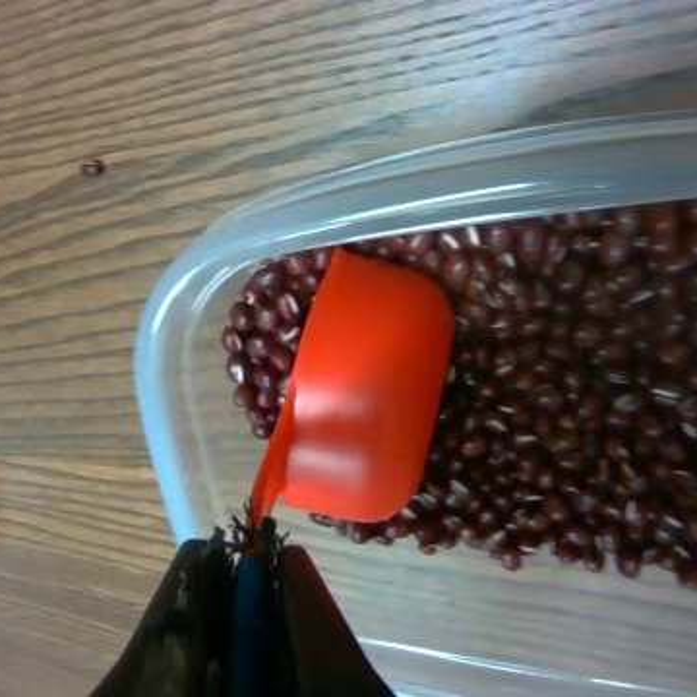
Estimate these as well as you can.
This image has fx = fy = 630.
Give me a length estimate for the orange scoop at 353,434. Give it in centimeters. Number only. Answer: 5.9
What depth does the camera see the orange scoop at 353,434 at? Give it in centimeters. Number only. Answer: 13.2
